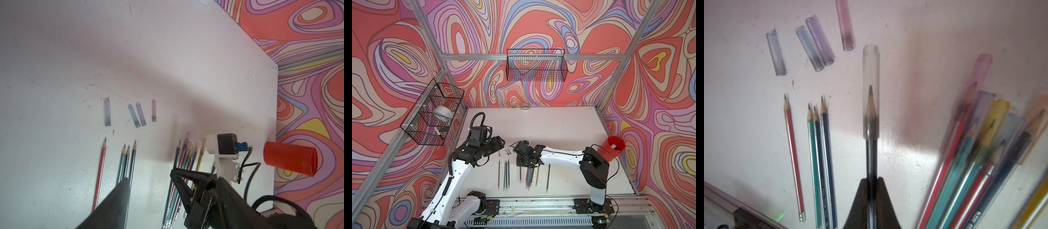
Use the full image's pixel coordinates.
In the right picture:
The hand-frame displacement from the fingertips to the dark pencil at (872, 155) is 0 inches left, 1 inch up and 0 inches forward.
